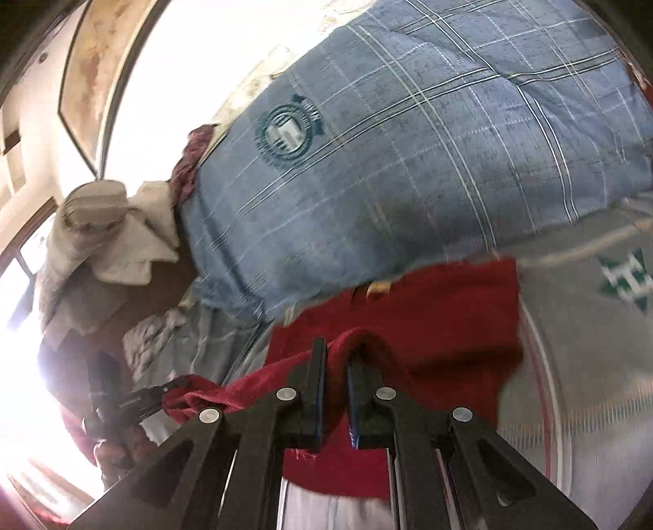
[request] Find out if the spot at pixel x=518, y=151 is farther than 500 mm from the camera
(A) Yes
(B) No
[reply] B
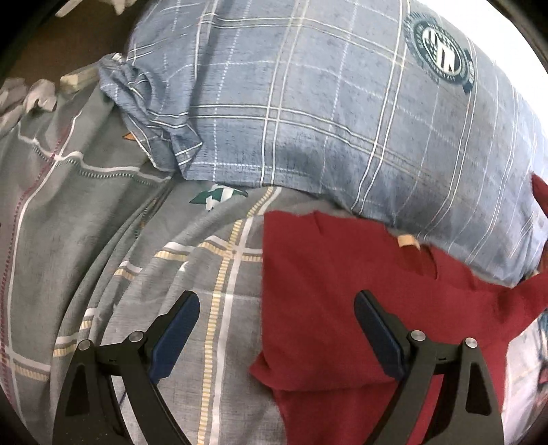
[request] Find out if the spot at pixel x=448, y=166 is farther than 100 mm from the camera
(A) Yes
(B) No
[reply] A
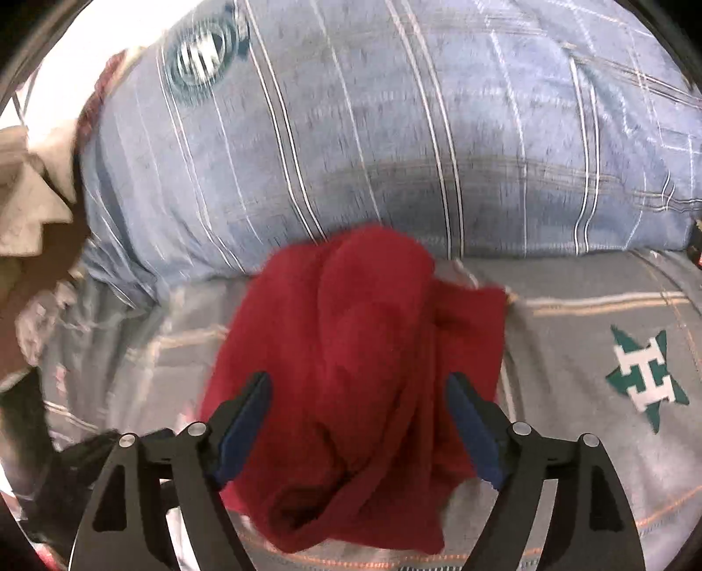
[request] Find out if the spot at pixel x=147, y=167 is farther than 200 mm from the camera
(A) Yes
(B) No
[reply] A
